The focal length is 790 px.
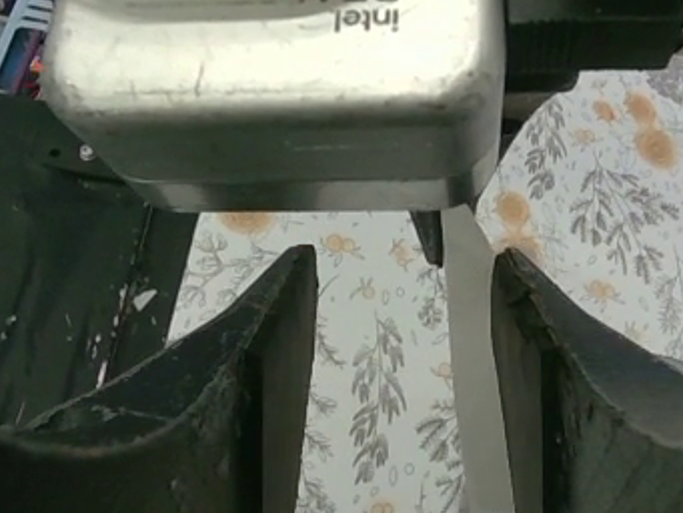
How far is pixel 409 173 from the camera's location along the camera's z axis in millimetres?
78

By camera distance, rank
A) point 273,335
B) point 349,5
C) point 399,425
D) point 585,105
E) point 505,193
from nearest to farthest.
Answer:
point 349,5, point 273,335, point 399,425, point 505,193, point 585,105

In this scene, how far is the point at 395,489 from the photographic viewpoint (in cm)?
49.6

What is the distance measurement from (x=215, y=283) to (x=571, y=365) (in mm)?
449

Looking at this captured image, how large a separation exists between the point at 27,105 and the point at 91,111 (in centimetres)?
51.3

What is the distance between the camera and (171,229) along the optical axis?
53.7 centimetres

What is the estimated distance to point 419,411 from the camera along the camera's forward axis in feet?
1.70

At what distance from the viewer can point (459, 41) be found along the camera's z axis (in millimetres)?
64

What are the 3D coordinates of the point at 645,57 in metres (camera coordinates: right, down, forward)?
(0.029, -0.019, 0.070)

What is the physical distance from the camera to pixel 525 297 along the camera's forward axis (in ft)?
0.38

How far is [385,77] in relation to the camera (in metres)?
0.06

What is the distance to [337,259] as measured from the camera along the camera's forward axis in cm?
54.9

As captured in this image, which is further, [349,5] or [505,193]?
[505,193]

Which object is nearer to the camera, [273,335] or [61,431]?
[61,431]

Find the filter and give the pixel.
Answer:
(477,373)

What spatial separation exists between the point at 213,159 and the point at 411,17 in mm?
25

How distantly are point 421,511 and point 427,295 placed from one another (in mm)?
141

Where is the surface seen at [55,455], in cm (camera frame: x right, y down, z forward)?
(-1.5, 1.0, 4.4)
